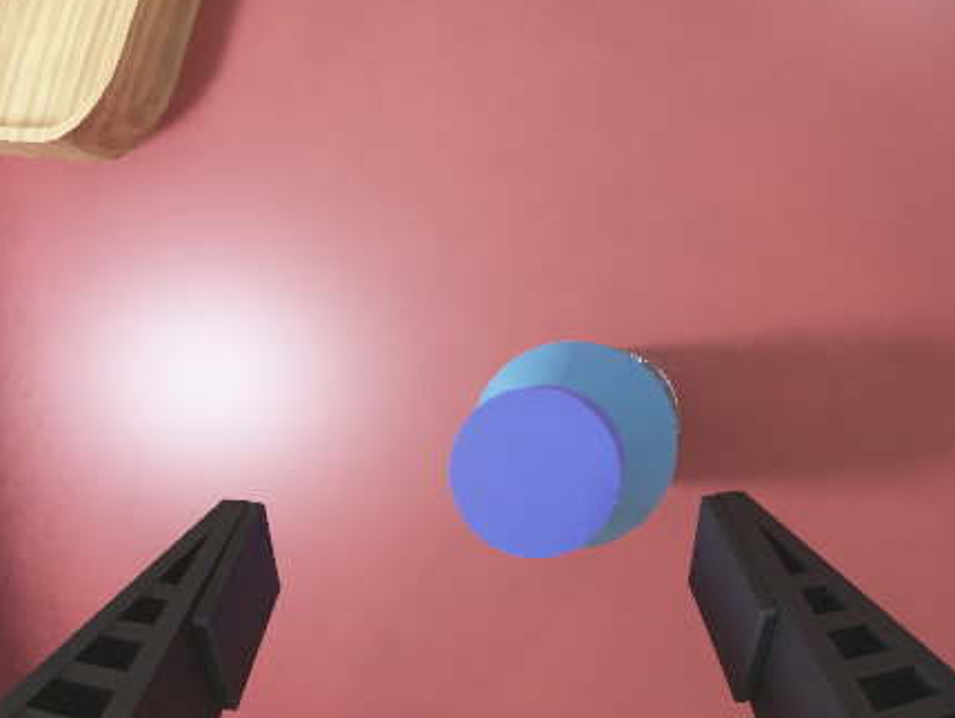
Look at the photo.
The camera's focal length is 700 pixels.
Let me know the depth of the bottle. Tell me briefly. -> I'd estimate 4.5 inches.
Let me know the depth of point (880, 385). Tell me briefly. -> I'd estimate 8.6 inches.
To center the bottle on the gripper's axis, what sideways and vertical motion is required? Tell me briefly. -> You'd go 0.5 inches to the right and 0.1 inches up.
